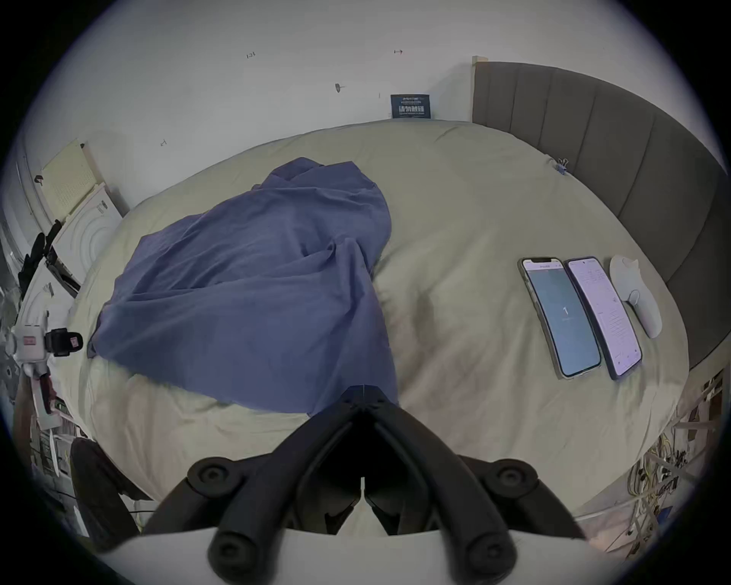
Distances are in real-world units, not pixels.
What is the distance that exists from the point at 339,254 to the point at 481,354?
17.0 cm

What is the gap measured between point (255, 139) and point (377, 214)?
3.180ft

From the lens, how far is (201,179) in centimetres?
63.4

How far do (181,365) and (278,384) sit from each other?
127 mm

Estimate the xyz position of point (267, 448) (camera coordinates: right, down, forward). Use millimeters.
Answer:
(-83, 131, 140)

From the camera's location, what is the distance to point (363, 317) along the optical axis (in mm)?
185

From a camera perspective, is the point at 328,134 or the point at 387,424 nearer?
the point at 387,424

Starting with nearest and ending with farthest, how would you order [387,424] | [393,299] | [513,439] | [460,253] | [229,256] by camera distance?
[387,424] → [513,439] → [393,299] → [460,253] → [229,256]

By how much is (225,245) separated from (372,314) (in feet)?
0.848

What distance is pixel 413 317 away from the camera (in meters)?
0.194

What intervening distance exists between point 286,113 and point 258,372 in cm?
105.2

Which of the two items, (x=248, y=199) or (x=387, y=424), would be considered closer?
(x=387, y=424)

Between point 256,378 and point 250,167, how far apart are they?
2.163 ft

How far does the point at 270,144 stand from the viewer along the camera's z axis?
2.419ft

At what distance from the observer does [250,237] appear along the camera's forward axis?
11.15 inches

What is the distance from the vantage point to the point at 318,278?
21.9 centimetres

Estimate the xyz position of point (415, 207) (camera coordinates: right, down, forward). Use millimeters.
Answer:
(70, -120, 283)

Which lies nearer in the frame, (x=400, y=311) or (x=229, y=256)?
(x=400, y=311)

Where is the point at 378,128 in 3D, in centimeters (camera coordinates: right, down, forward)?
(4.4, -56.7, 61.0)

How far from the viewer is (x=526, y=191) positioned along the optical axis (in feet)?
0.924

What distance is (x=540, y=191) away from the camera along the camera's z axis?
27.8 cm

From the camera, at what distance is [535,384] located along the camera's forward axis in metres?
0.141

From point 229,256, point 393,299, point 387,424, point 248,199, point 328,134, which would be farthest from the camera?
point 328,134
